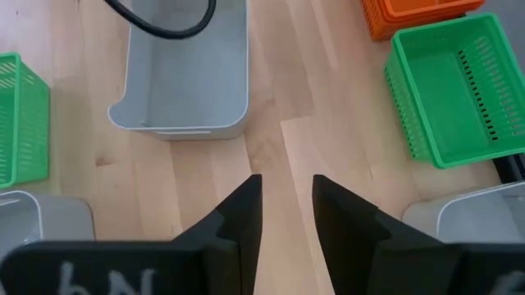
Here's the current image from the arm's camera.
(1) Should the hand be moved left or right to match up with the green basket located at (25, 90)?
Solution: Left.
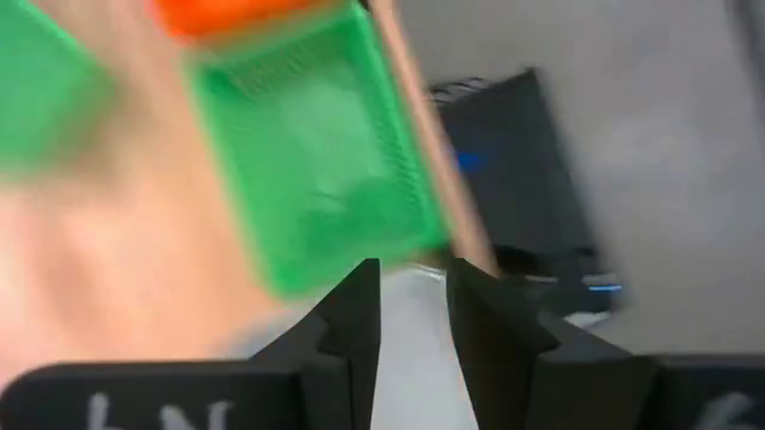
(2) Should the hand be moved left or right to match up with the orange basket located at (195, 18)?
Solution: Left.
